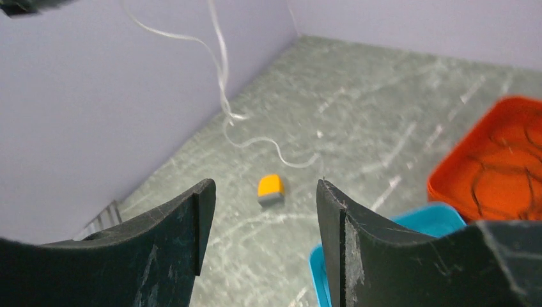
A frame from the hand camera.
Q1. side-to-side offset of the blue tray near (435, 220) from fingertips
(Unit: m)
A1. right 0.204 m

Q2. how far is the orange tray near (486, 178) off the gripper centerline, left or right? (Unit: m)
A2. right 0.287 m

Q3. After going 0.07 m forward, am I still short of the orange tray near (486, 178)? Write 1 for yes and 0 for no.
A3. 1

